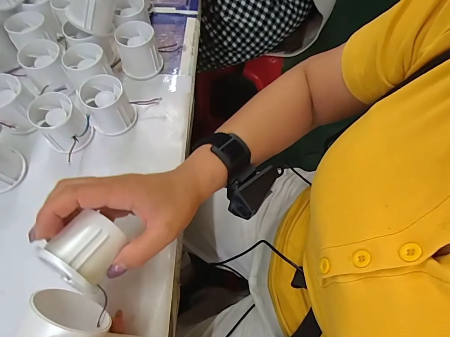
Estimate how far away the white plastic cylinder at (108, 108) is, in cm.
34.6
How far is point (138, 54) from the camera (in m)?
0.357
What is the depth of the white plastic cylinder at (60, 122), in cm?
33.7
